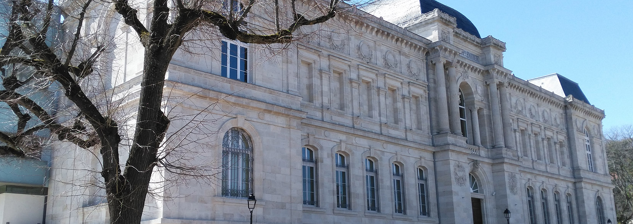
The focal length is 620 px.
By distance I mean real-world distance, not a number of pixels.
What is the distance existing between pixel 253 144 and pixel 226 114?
157cm

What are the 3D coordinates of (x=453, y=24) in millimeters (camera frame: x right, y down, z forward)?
(7355, -4723, 33224)

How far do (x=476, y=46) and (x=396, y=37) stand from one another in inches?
309

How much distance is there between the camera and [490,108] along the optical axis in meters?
35.5

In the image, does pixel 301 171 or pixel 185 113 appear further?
pixel 301 171

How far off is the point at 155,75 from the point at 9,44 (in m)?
6.05

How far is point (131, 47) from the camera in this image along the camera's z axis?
20905mm

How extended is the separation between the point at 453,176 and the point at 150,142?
2293 centimetres

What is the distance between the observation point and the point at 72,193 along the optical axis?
70.6 feet

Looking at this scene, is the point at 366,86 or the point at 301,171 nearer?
the point at 301,171

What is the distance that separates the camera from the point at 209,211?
61.5 ft

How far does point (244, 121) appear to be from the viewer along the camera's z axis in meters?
20.5

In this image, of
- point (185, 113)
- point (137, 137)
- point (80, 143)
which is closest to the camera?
point (137, 137)

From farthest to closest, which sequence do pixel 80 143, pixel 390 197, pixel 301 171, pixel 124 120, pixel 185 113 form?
pixel 390 197, pixel 301 171, pixel 185 113, pixel 124 120, pixel 80 143

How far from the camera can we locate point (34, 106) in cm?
1217

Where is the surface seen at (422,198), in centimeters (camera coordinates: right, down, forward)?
(506, 417, 2966)

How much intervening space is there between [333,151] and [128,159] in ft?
54.2

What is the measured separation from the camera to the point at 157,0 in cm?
996

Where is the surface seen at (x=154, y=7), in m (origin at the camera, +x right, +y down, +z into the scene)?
(-2.59, -1.68, 9.80)

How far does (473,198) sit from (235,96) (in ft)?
58.2

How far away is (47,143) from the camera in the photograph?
47.2 feet

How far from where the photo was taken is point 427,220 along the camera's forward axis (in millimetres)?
29125

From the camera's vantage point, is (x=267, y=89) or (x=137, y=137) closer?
(x=137, y=137)
